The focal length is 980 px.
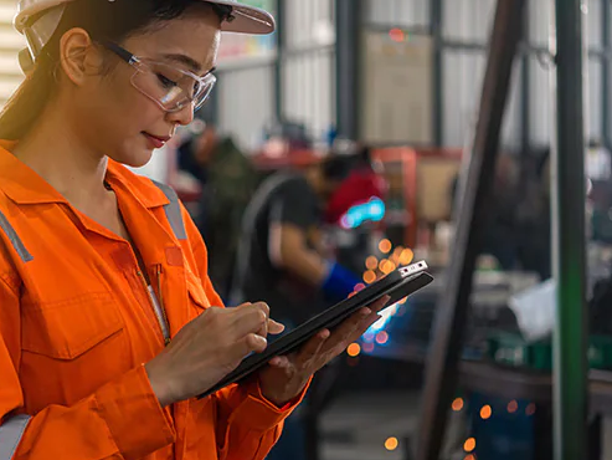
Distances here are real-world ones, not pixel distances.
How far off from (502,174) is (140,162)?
18.8 feet

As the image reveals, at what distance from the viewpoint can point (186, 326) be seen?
1.09 meters

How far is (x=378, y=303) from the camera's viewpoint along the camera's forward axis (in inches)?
47.4

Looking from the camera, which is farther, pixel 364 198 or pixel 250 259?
pixel 364 198

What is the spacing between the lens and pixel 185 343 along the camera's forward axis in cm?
108

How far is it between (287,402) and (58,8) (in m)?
0.58

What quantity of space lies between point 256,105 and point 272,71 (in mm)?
501

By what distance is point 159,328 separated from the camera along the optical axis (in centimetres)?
120

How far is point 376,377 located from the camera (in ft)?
21.9

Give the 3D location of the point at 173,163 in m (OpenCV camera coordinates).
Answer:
(-1.08, -0.54, 7.90)

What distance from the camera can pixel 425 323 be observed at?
3786 mm

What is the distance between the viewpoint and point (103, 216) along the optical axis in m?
1.23

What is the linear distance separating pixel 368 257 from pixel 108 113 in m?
4.54

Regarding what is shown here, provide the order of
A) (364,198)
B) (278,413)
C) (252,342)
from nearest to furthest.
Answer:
(252,342) → (278,413) → (364,198)

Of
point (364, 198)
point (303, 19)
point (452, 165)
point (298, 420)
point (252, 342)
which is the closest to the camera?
point (252, 342)

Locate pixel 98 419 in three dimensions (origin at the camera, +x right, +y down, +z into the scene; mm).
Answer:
(-224, 205, 1049)

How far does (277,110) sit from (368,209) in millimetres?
6602

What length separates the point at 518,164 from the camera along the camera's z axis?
8913mm

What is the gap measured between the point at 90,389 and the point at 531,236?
520cm

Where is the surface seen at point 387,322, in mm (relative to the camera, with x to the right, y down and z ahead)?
(312, 353, 3752)

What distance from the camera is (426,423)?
2.93 meters

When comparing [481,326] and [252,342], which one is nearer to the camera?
[252,342]

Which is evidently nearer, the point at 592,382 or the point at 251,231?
the point at 592,382
